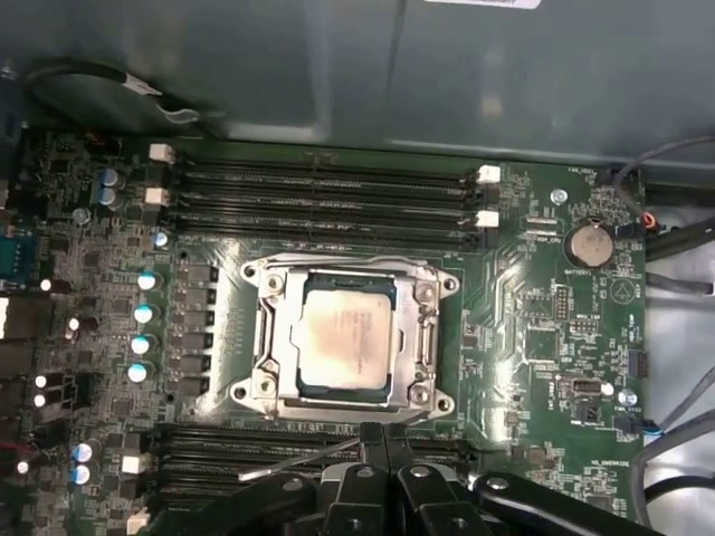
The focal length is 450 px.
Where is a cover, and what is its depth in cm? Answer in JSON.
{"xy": [348, 271], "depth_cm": 20.5}
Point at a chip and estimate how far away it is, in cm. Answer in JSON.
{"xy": [341, 341], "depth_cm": 19.8}
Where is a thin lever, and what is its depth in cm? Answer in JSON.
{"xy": [296, 460], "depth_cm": 19.3}
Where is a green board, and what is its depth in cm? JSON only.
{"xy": [536, 336], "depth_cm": 20.9}
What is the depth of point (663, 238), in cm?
22.3
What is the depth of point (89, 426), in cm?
20.0
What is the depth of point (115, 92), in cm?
17.6
